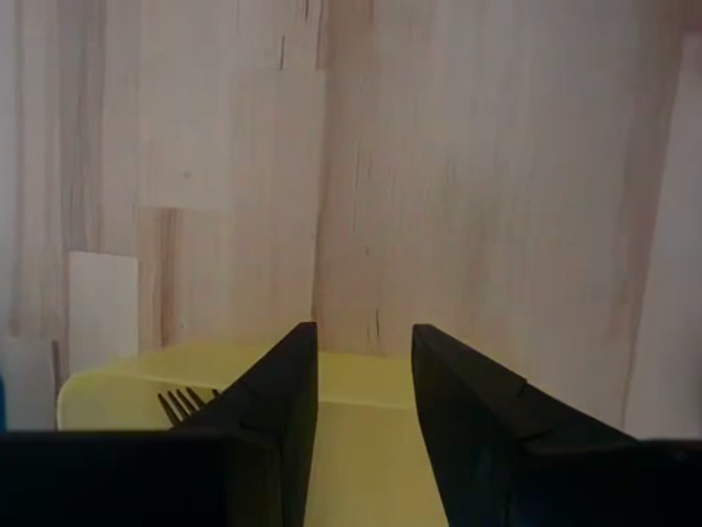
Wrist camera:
The distance separating the surface at <179, 302> and the surface at <18, 498> is roughly 211 mm.
Taking depth into account, the surface at <225, 499> and the surface at <209, 378> are 149 mm apart.
The estimated distance from the surface at <477, 448> to the surface at <69, 180> is 245 mm.
The surface at <18, 498> sits 34 mm from the camera.
As for the surface at <477, 448> and the surface at <367, 318>, the farther away is the surface at <367, 318>.
Of the surface at <209, 378> and the surface at <69, 180>, the shallower in depth is the surface at <209, 378>.
Out of the surface at <225, 499> and the surface at <179, 302>, the one further from the camera is the surface at <179, 302>.
